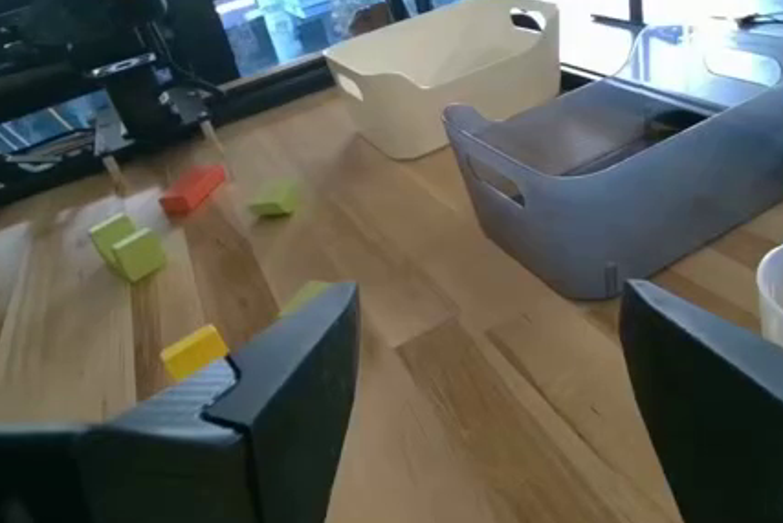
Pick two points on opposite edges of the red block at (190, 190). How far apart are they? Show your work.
True span ~ 6.3 cm
Opposite edges: (168, 211), (217, 165)
Span in pixels = sqrt((217 - 168)**2 + (211 - 165)**2) = 67 px
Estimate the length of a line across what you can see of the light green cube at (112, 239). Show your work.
True span ~ 3.4 cm
Opposite edges: (99, 253), (131, 220)
Span in pixels = sqrt((131 - 99)**2 + (253 - 220)**2) = 46 px
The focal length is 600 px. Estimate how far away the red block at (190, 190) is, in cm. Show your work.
Distance from the camera = focal length * true span / span in pixels = 600 * 6.3 / 67 = 56.4 cm
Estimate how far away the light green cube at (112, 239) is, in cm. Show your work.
Distance from the camera = focal length * true span / span in pixels = 600 * 3.4 / 46 = 44.3 cm
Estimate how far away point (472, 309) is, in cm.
33.4
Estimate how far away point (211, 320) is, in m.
0.374
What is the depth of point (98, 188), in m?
0.613
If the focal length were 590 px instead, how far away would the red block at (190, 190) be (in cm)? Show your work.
Distance from the camera = focal length * true span / span in pixels = 590 * 6.3 / 67 = 55.5 cm
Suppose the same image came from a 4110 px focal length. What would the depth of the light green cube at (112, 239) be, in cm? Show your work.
Distance from the camera = focal length * true span / span in pixels = 4110 * 3.4 / 46 = 303.8 cm
